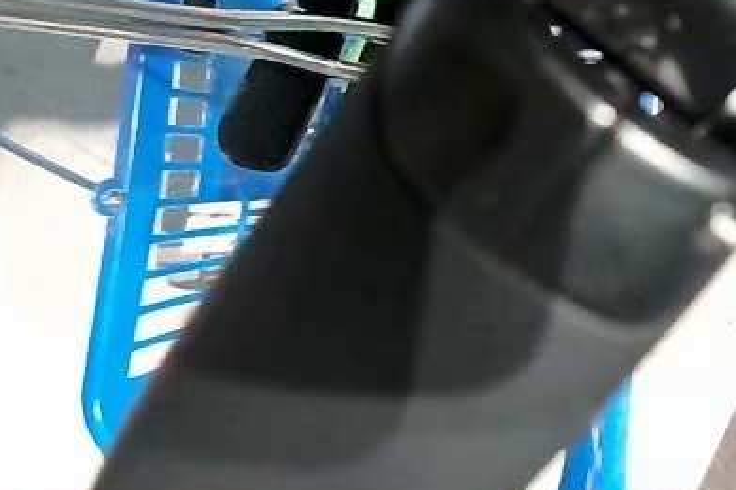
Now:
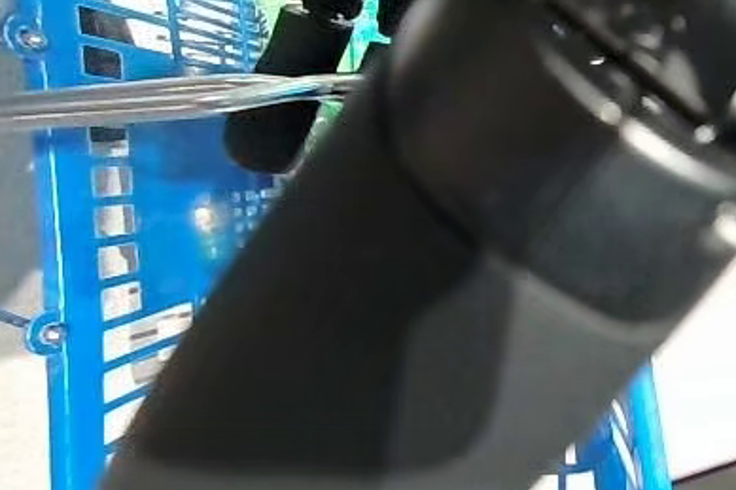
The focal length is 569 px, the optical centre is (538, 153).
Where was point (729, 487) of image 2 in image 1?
out of view
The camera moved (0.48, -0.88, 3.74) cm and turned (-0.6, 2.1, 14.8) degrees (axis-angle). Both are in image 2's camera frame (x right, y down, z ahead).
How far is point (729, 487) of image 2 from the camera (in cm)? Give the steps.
Match in image 1: out of view, so can't triangulate
Depth ≈ 86.5 cm
